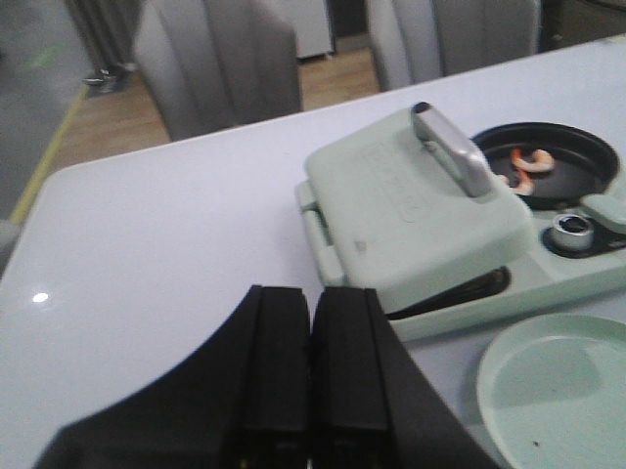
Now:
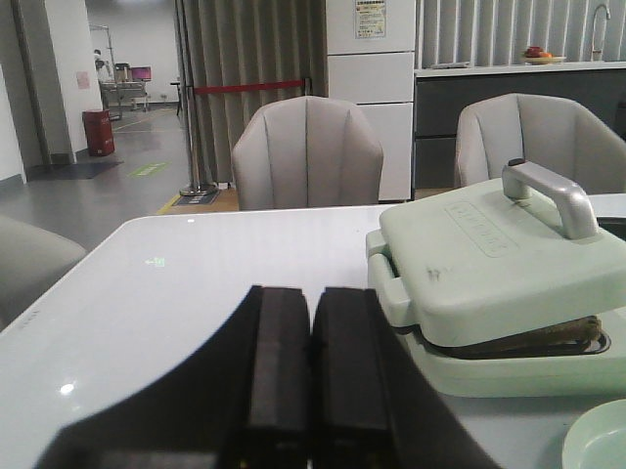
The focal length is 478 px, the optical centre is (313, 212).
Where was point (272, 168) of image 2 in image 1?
[181, 61]
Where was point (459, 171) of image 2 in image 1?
[374, 44]
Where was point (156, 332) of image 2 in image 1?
[118, 317]
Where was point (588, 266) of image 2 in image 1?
[487, 229]
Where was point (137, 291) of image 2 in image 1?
[85, 271]
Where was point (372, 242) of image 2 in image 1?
[302, 198]
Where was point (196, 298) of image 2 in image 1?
[145, 269]
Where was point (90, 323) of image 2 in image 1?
[51, 320]
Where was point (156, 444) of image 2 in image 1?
on the gripper
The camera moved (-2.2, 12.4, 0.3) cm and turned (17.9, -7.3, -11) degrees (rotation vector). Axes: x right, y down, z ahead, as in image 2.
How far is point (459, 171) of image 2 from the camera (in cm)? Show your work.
Match in image 1: (374, 44)
Lens distortion: small
Without the rotation = (374, 44) rotated by (-17.9, 7.3, 11) degrees = (449, 217)
Disparity in y = 217 − 171 = 46 px
Pixels from centre = 217 − 212 = 5 px
Depth = (focal length × move down − pixels from centre × move ahead) ÷ disparity = (478 × 12.4 − 5 × 0.3) ÷ 46 = (5927.2 − 1.5) ÷ 46 = 5925.7 ÷ 46 = 128.8 cm
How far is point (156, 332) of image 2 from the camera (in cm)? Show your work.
Match in image 1: (118, 317)
Lens distortion: small
Without the rotation = (118, 317) rotated by (-17.9, 7.3, 11) degrees = (136, 442)
Disparity in y = 442 − 332 = 110 px
Pixels from centre = 442 − 212 = 230 px
Depth = (focal length × move down − pixels from centre × move ahead) ÷ disparity = (478 × 12.4 − 230 × 0.3) ÷ 110 = (5927.2 − 69) ÷ 110 = 5858.2 ÷ 110 = 53.3 cm
